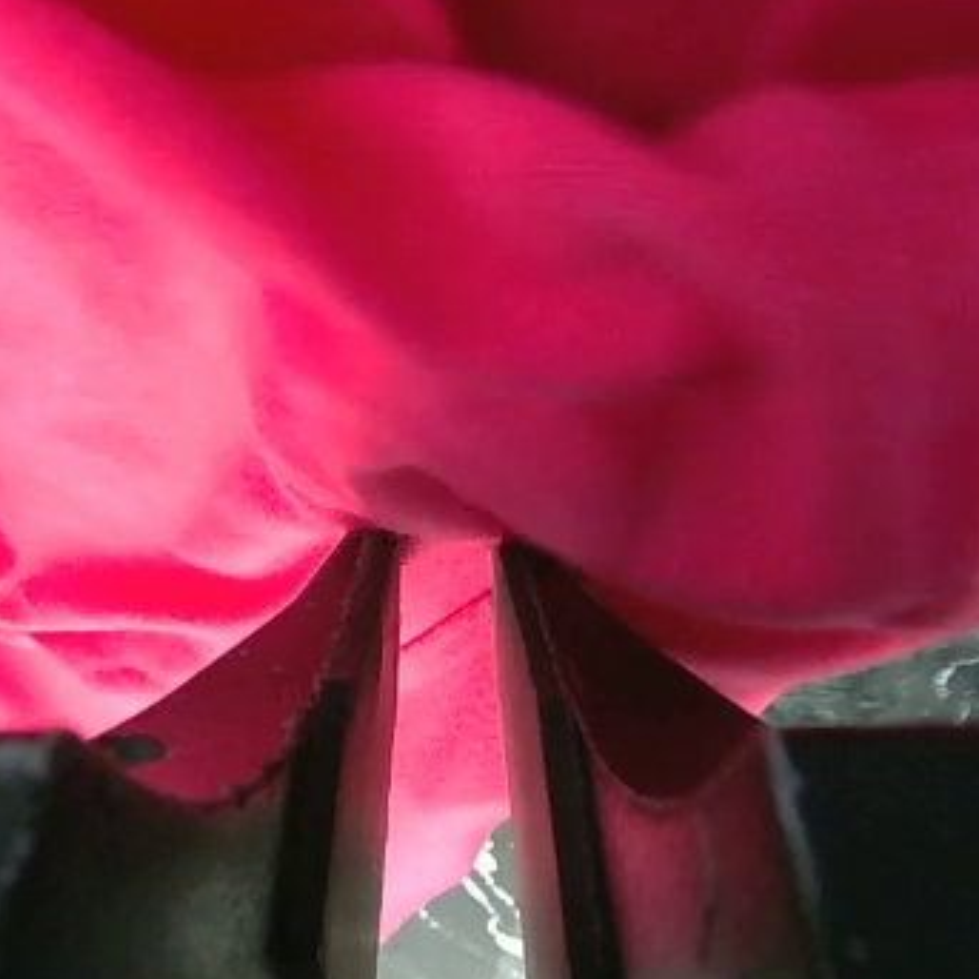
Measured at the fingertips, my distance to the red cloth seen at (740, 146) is 7.2 cm.
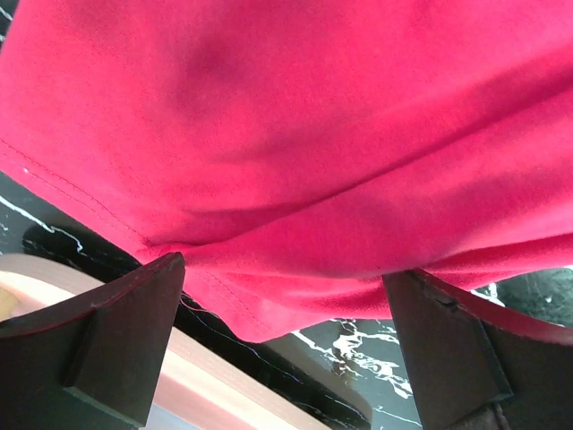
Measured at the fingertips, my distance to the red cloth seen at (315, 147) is 5.6 cm.
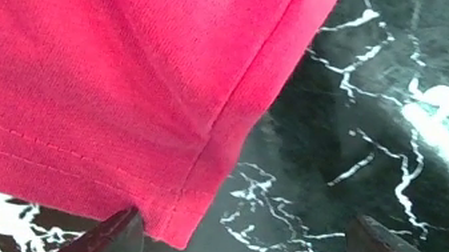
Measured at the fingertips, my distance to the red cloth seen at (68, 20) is 7.3 cm.
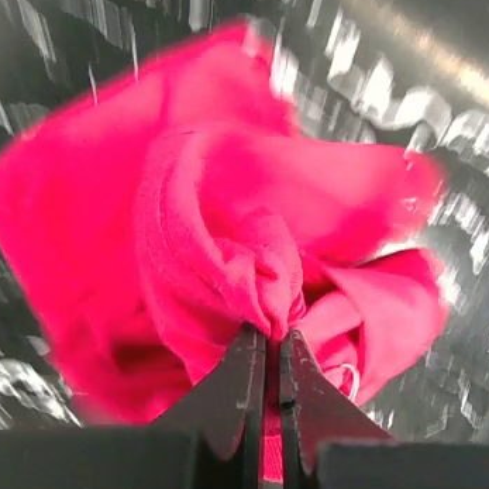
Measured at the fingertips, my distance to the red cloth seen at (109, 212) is 7.3 cm.
